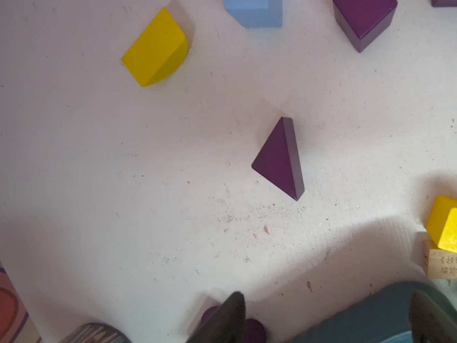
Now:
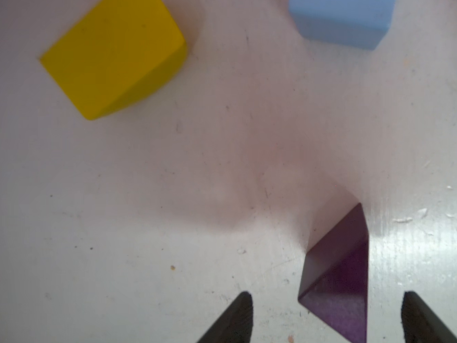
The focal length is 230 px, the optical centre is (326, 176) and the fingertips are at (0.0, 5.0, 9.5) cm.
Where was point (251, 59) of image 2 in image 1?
[221, 44]
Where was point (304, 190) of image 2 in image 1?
[258, 116]
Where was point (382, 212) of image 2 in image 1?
[306, 123]
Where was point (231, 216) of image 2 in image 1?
[219, 141]
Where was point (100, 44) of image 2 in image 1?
[148, 46]
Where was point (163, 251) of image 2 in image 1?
[182, 171]
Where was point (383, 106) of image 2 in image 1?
[293, 57]
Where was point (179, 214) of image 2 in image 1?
[190, 144]
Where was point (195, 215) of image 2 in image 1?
[199, 143]
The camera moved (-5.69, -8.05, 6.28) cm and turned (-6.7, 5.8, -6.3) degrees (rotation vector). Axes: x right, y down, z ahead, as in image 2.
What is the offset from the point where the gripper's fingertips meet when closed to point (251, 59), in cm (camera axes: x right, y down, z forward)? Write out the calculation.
In image 1: (221, 44)
Lens distortion: small, but non-square pixels can throw off triangulation
Depth by eye ≈ 9.7 cm
Right of the camera ≈ -3.1 cm
Down from the camera ≈ -4.6 cm
From the fingertips = (right, down, depth) - fingertips = (-3.1, -4.6, 9.7) - (0.0, 5.0, 9.5) = (-3.1, -9.6, 0.2) cm
Between the fingers? no
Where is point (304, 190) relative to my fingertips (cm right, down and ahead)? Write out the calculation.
In image 1: (258, 116)
Lens distortion: small
Corrected for the turn = (258, 116) rotated by (6.7, -5.8, 6.3) degrees = (238, 74)
Disparity in y = 74 - 190 = -116 px
Pixels from centre = 74 - 176 = -102 px
Depth = (focal length * move down - pixels from centre * move ahead) / disparity = (230 * (-8.05) - (-102) * 6.28) / (-116) = (-1851.5 - (-640.56)) / (-116) = -1210.94 / (-116) = 10.4 cm
Right of the camera = (x - centre x) * depth / focal length = (304 - 326) * 10.4 / 230 = -1.0 cm
Down from the camera = (y - centre y) * depth / focal length = (190 - 176) * 10.4 / 230 = 0.6 cm
From the fingertips = (right, down, depth) - fingertips = (-1.0, 0.6, 10.4) - (0.0, 5.0, 9.5) = (-1.0, -4.4, 0.9) cm
Between the fingers? no
